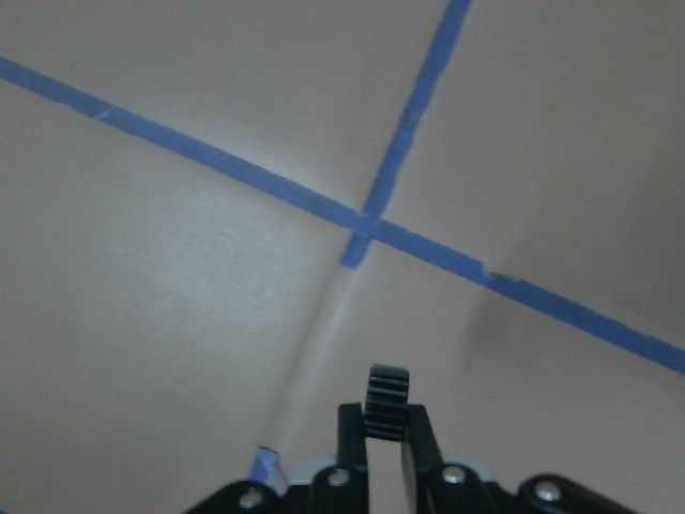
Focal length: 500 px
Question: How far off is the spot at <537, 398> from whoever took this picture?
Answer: 23 centimetres

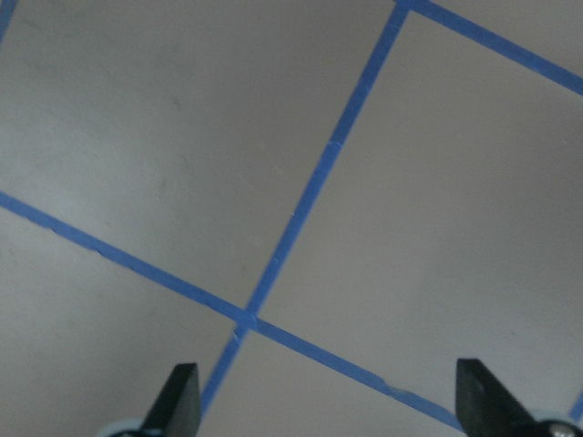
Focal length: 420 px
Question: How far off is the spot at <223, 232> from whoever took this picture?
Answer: 29 centimetres

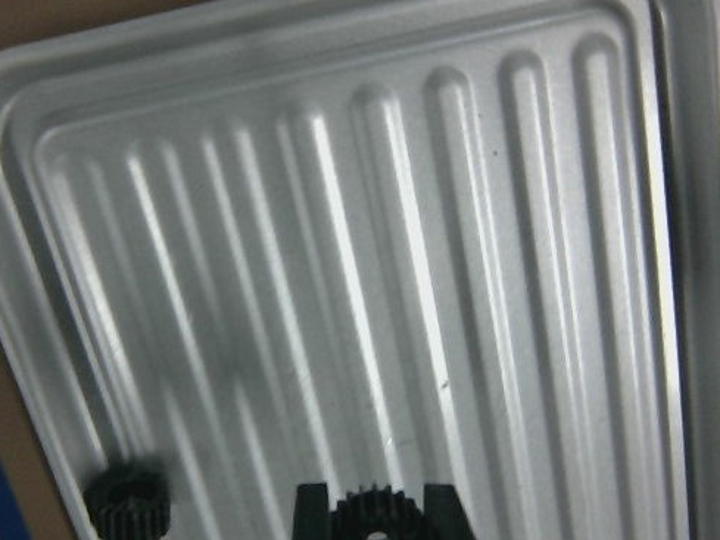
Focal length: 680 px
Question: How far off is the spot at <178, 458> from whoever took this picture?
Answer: 21 centimetres

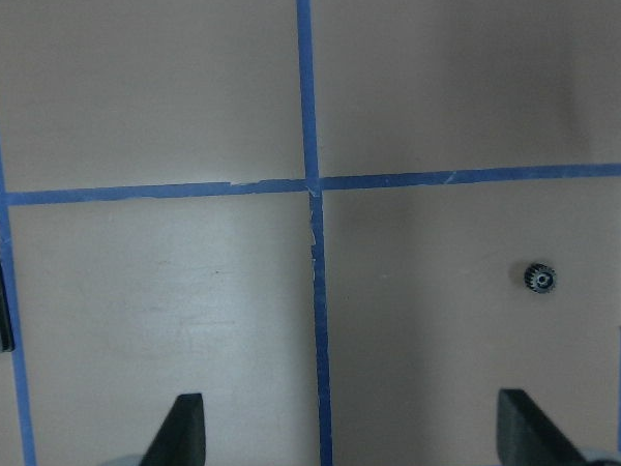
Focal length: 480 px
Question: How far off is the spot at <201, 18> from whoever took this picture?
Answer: 35 centimetres

